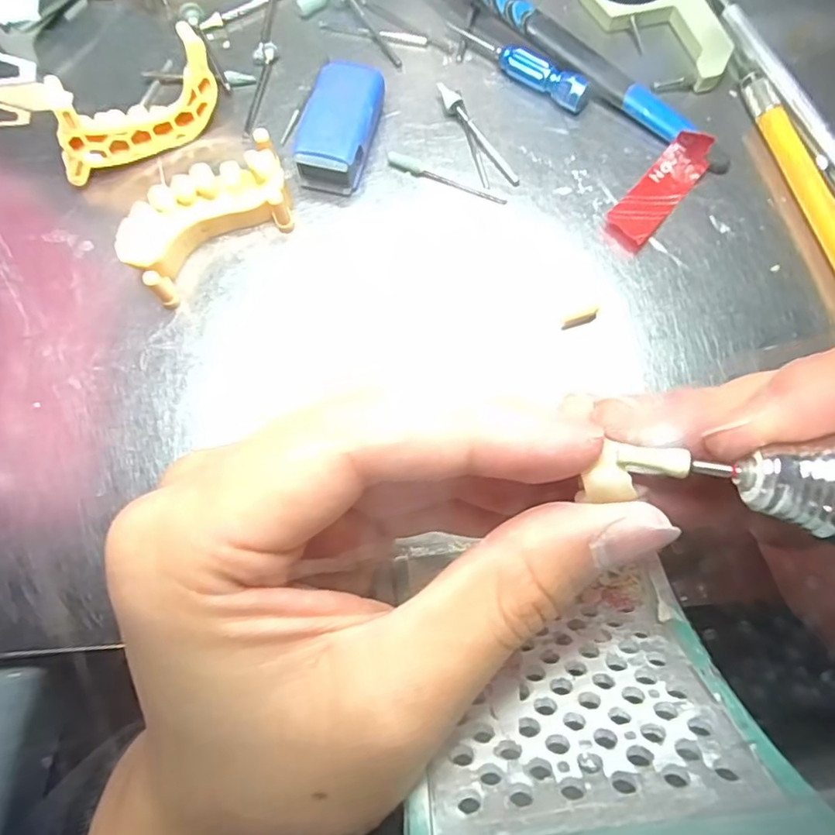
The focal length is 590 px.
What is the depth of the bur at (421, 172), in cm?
21.1
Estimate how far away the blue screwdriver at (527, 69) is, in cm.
22.0
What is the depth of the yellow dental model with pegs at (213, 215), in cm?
20.0
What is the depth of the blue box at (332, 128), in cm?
21.0
